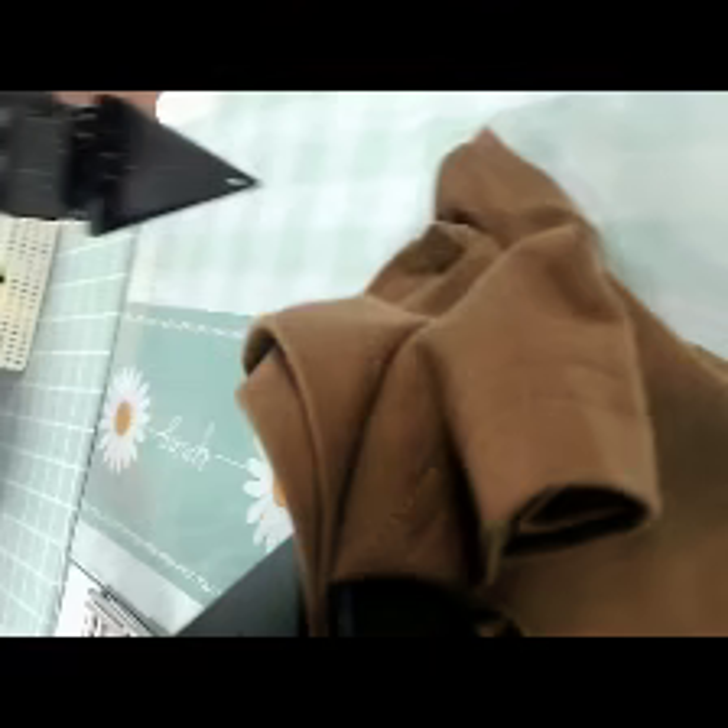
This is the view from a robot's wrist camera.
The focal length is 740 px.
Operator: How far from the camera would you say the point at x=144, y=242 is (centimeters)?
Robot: 84.7 cm
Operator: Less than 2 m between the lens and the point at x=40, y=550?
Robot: Yes
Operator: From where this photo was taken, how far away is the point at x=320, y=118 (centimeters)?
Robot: 63.1 cm
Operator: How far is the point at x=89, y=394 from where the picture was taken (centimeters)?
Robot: 89.2 cm
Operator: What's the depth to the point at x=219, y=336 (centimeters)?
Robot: 70.2 cm
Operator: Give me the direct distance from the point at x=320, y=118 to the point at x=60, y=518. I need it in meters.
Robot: 0.566 m
